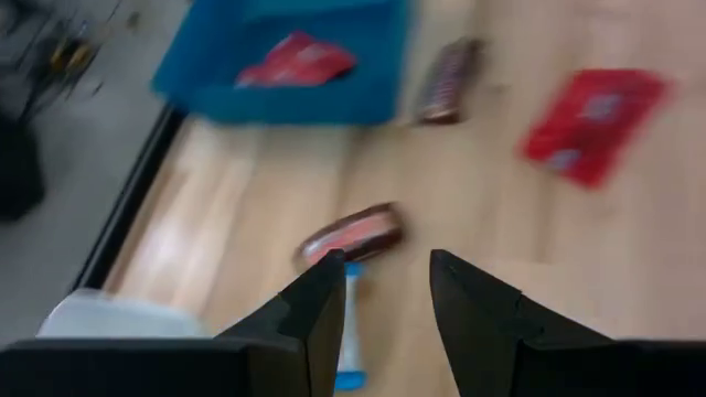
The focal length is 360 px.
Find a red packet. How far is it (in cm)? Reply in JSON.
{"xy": [609, 98], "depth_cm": 27.4}
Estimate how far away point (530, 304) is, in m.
0.070
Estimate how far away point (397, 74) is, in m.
0.318
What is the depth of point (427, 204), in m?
0.292
